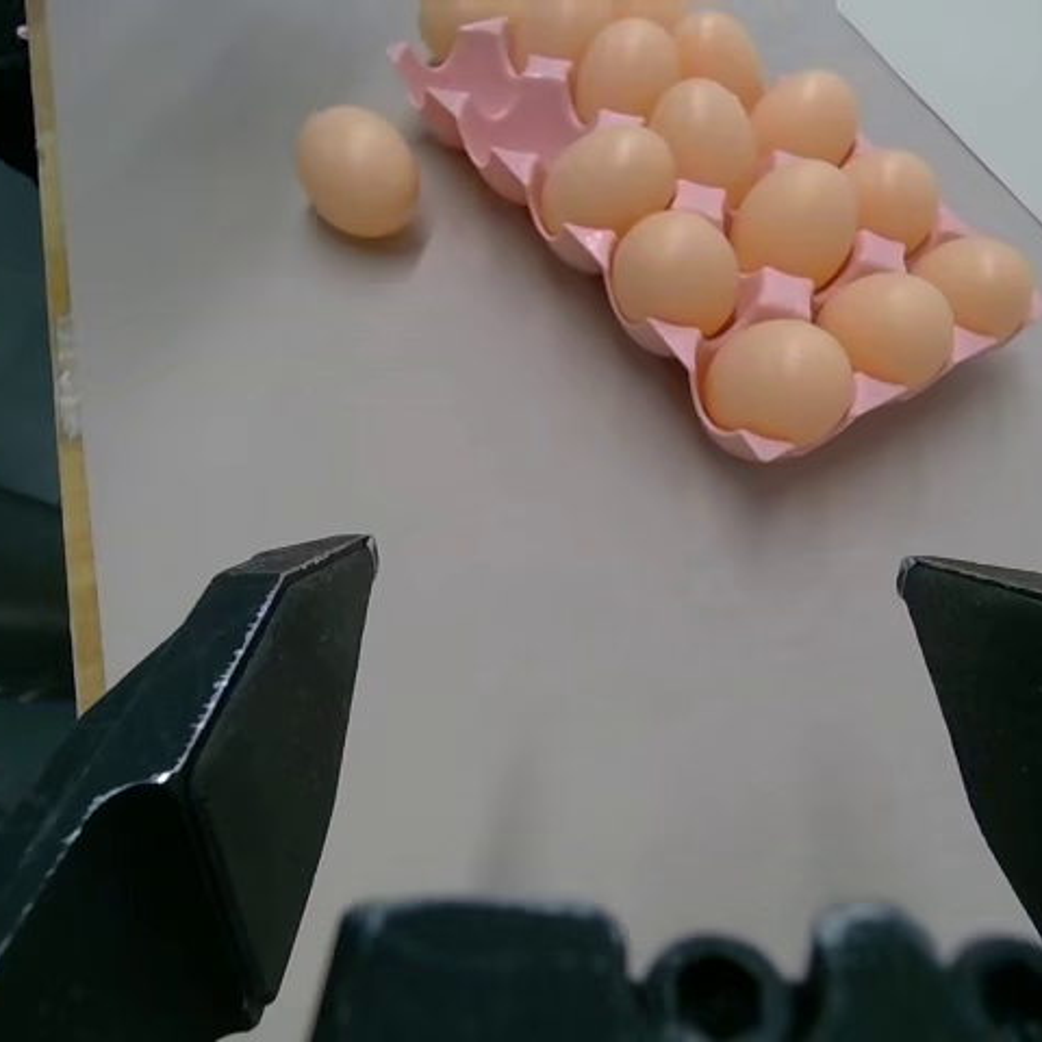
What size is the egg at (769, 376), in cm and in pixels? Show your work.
Physical size ≈ 4.1 cm
Opposite edges: (710, 362), (852, 396)
Size in pixels = √((852 − 710)² + (396 − 362)²) = 146 px
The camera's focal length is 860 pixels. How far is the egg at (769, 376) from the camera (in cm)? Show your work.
Distance = focal length × physical size ÷ size in pixels = 860 × 4.1 ÷ 146 = 24.2 cm
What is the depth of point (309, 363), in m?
0.27
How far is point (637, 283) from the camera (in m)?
0.26
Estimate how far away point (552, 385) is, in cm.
27.7
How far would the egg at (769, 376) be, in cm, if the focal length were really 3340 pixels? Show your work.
Distance = focal length × physical size ÷ size in pixels = 3340 × 4.1 ÷ 146 = 93.8 cm
